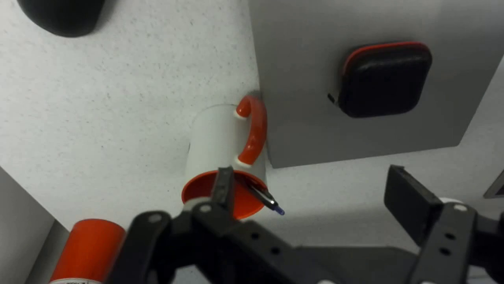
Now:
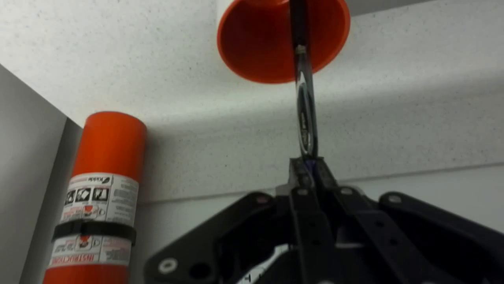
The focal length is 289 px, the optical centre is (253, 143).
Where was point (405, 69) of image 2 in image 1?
[337, 198]
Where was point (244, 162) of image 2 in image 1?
hidden
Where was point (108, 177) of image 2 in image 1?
[84, 282]
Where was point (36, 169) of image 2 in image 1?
[17, 269]
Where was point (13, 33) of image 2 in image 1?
[36, 164]
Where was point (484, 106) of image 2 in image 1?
hidden
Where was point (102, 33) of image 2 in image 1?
[103, 166]
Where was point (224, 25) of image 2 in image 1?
[189, 185]
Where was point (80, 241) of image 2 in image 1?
out of view
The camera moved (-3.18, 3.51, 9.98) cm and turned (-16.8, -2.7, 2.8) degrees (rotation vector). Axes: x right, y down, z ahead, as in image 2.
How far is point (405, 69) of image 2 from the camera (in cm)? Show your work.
Same point in image 1: (337, 198)
Lens distortion: small
Corrected for the turn = (337, 198) rotated by (16.8, 2.7, -2.8) degrees = (352, 108)
Disparity in x = 352 - 405 = -53 px
Pixels from centre = 352 - 253 = 99 px
Depth = (focal length * move right - pixels from centre * move ahead) / disparity = (289 * (-3.18) - 99 * 9.98) / (-53) = (-919.02 - 988.02) / (-53) = -1907.04 / (-53) = 36.0 cm
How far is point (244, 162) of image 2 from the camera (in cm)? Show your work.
Same point in image 1: hidden, so can't triangulate
Estimated depth ~ 43.3 cm
